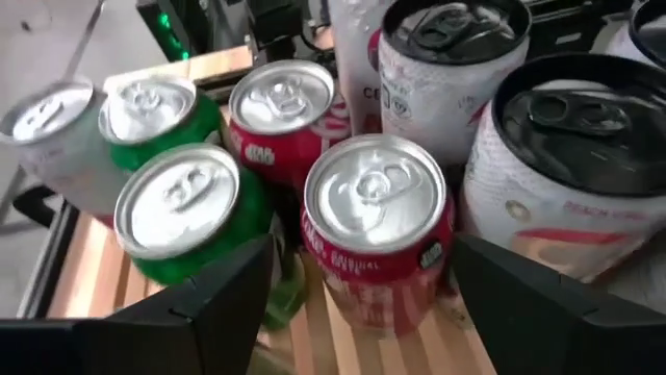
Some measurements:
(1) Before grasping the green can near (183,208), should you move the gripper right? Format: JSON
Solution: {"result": false}
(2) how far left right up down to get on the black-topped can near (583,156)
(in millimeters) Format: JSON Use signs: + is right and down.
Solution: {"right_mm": 54, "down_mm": -34}
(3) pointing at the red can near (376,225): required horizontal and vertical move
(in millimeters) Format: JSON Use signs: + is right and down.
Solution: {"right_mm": 3, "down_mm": -6}
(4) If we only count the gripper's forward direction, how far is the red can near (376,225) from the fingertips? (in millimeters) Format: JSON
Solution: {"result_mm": 5}
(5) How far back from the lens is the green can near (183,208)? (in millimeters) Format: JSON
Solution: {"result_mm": 137}
